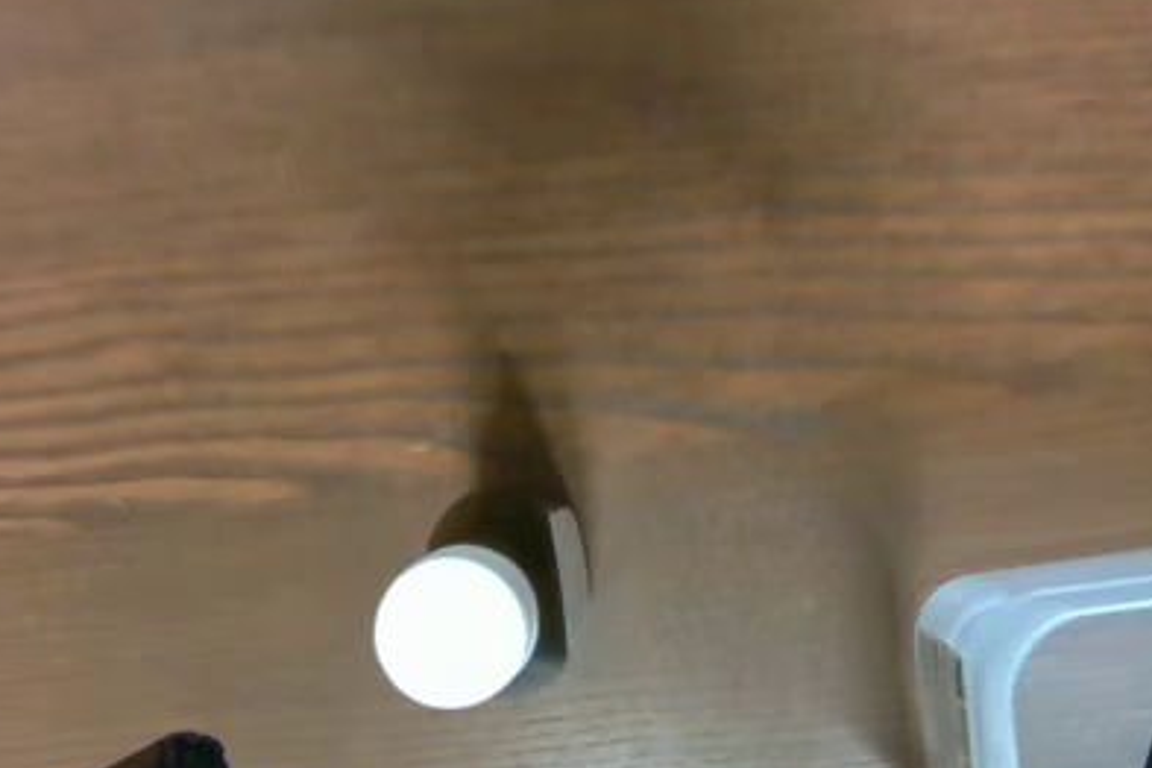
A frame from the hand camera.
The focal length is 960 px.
Question: Going by the photo, to move the container at column 1083, row 649 to where the white cap at column 458, row 614 is, would you go right or left?
Answer: Left.

Question: to bring the container at column 1083, row 649 to the white cap at column 458, row 614, closer to camera or farther from camera?
Answer: Closer.

Question: is the white cap at column 458, row 614 narrow enough for a gripper opening of 43 mm? (Y/N)
Answer: Y.

